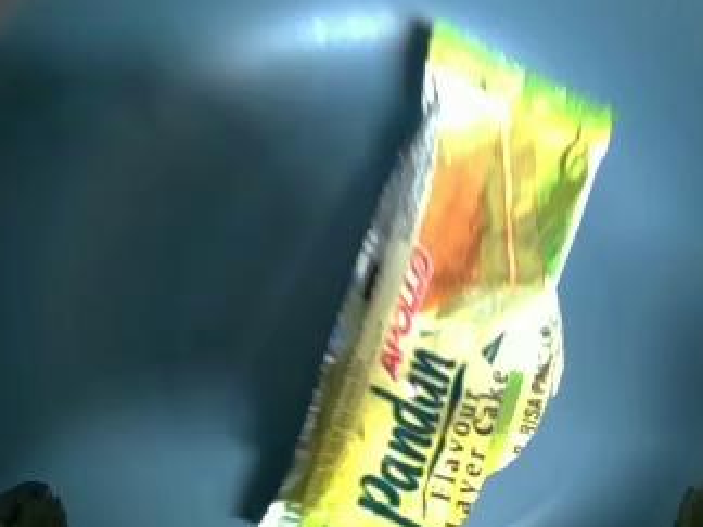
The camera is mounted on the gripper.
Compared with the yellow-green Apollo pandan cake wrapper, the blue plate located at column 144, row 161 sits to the left in the photo.
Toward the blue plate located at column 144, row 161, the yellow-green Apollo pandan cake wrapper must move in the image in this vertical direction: up.
